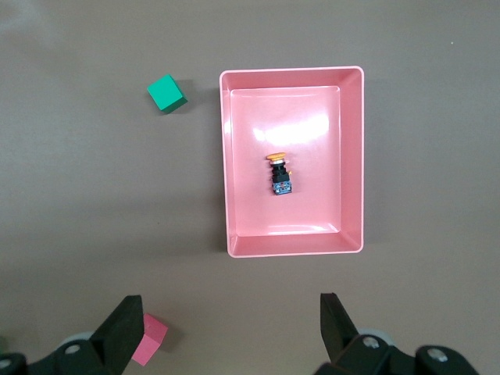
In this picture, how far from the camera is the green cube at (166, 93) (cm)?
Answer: 54.8 cm.
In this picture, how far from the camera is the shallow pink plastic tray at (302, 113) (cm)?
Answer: 60.1 cm.
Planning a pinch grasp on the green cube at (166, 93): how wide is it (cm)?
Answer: 5.0 cm.
